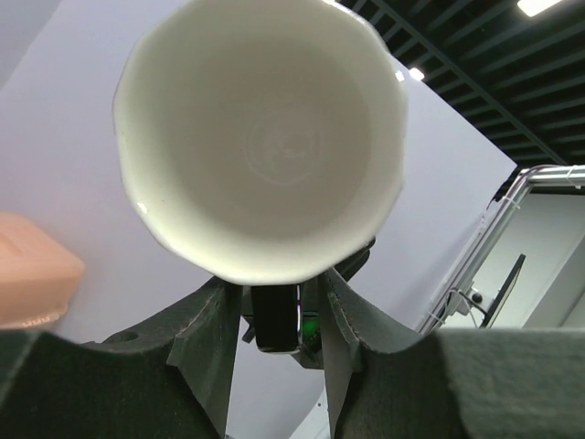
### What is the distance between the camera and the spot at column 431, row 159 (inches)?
approximately 32.5 in

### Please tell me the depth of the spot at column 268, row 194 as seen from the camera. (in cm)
approximately 12.9 cm

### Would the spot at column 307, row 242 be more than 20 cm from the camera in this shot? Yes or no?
no

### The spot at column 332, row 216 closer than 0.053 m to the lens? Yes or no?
no

